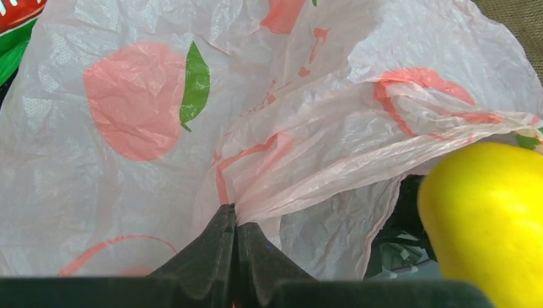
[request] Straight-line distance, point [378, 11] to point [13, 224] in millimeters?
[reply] 220
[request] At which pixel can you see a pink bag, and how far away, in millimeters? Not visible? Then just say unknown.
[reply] [143, 92], 214 mm
